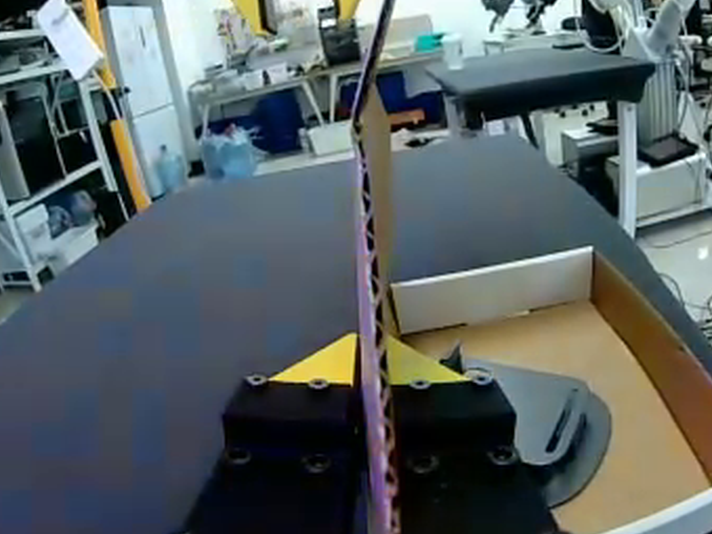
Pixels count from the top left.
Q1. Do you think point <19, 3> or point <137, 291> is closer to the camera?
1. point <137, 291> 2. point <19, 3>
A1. 1.

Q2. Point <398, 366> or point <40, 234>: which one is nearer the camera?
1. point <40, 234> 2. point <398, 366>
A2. 2.

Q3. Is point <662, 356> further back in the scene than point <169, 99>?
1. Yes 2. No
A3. 2.

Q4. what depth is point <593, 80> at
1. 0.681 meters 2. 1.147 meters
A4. 2.

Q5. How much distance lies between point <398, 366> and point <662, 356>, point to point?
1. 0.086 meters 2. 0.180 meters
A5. 2.

